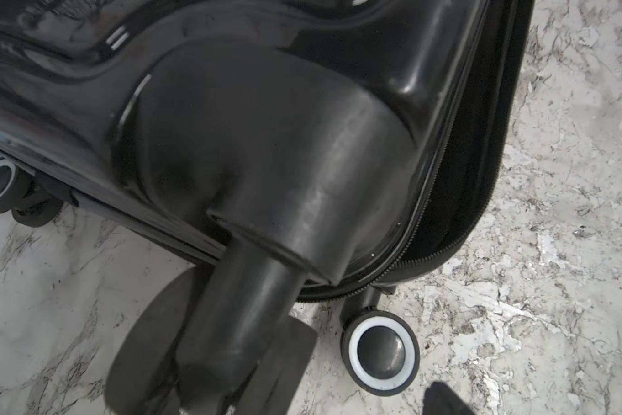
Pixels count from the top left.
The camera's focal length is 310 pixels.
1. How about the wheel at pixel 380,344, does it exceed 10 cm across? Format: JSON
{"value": false}
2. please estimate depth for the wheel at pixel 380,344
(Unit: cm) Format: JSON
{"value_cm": 23.0}
